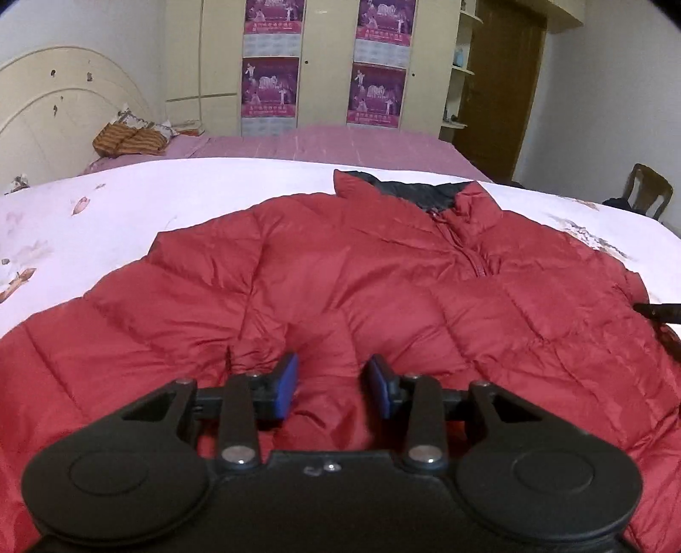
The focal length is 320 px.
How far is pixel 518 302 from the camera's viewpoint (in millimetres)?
204

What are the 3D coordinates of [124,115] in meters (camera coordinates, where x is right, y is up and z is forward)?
(-1.126, 0.919, 1.229)

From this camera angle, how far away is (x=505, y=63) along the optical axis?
1.90 metres

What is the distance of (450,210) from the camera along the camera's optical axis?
0.33 metres

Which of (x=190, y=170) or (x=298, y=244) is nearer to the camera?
(x=298, y=244)

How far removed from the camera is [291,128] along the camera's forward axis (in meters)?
2.04

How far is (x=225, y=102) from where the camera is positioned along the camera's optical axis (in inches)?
72.92

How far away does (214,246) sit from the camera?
0.675 feet

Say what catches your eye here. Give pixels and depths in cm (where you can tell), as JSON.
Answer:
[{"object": "pink cover", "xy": [323, 141], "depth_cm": 147.3}, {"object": "floral bedspread", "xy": [127, 204], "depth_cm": 30.4}, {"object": "cream headboard", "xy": [51, 114]}, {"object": "wooden chair", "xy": [649, 191]}, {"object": "red quilted puffer jacket", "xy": [383, 289], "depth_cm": 19.2}]

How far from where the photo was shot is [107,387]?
0.12 metres

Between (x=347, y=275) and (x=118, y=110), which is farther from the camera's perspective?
(x=118, y=110)

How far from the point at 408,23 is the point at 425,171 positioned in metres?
1.32

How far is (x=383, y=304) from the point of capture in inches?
7.15

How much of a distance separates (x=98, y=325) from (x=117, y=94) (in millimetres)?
1781

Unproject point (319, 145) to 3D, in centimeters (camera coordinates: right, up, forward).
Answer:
(-7.9, 68.1, 141.0)

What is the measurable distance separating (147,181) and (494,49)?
111.44 inches

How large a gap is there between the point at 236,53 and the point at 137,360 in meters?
2.28
